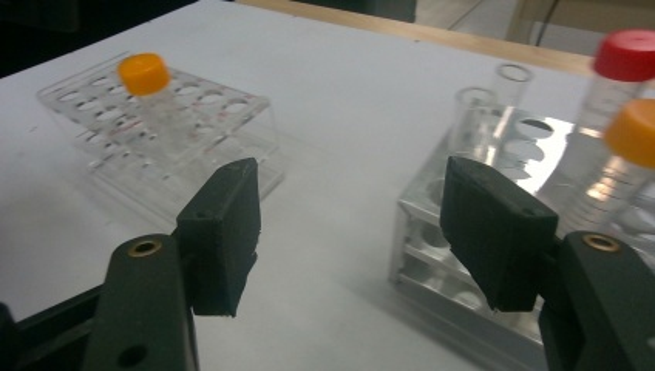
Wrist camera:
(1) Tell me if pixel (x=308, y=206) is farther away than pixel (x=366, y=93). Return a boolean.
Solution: false
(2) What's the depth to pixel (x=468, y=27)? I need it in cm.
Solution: 210.2 centimeters
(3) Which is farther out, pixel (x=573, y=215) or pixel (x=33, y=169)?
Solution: pixel (x=33, y=169)
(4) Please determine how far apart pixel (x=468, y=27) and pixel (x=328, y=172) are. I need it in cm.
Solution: 226.0 centimeters
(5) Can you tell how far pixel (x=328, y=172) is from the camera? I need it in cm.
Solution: 27.3 centimeters
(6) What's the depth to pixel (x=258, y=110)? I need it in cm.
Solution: 21.5 centimeters
